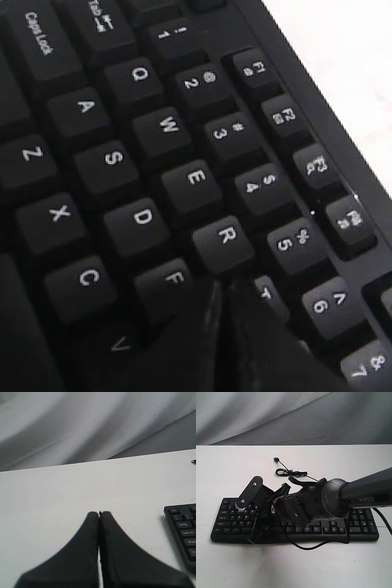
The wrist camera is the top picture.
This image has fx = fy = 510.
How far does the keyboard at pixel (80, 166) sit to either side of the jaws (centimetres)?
3.8 centimetres left
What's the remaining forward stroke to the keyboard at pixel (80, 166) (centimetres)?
3.4 centimetres
